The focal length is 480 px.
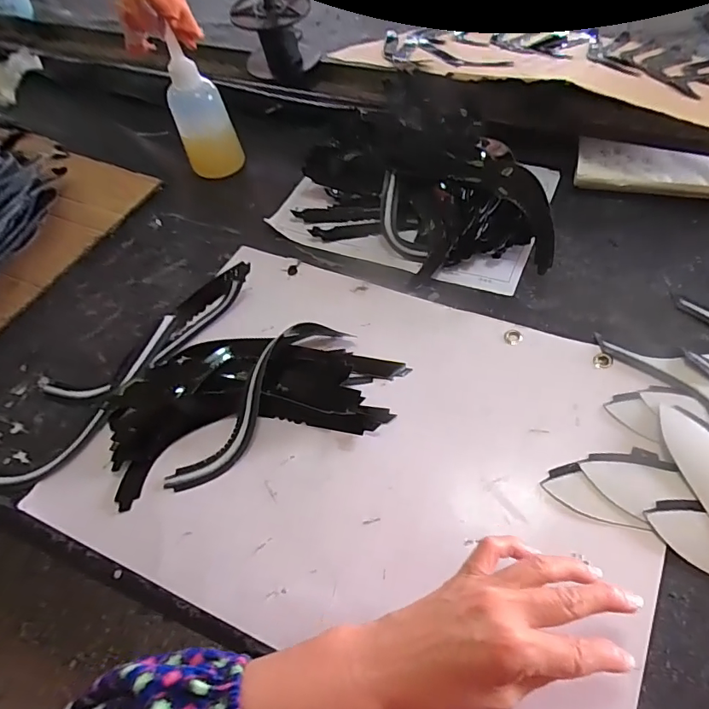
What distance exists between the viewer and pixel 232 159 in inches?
25.46

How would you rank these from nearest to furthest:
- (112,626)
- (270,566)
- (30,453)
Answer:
(270,566) < (30,453) < (112,626)

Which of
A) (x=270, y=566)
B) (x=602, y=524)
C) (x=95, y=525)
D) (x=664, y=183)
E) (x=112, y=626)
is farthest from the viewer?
(x=112, y=626)

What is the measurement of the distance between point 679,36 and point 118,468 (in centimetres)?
95.8

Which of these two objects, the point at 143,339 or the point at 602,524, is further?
the point at 143,339

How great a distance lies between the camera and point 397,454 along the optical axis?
0.376 m

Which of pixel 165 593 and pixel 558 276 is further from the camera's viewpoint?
pixel 558 276

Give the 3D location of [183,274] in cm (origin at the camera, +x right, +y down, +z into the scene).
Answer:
(-17.8, -8.3, 55.2)

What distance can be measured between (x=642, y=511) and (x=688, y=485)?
39mm

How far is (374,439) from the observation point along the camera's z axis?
389mm

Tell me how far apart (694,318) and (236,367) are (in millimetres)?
423

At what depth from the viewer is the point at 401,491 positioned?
0.359m

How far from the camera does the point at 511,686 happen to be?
219mm

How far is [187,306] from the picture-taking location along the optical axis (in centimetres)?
50.3

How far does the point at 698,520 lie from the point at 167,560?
38.1 cm

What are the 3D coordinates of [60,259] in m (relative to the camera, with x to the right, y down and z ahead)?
(-0.330, -0.104, 0.608)

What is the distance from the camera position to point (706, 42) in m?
0.709

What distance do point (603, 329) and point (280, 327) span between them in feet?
0.996

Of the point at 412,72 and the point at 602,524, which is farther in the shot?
the point at 412,72

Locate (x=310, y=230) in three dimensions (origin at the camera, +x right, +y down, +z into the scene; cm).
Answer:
(-4.4, -13.4, 55.2)

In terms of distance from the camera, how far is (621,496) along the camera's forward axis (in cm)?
32.1

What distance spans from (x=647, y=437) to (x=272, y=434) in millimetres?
301

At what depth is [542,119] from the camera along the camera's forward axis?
549 mm
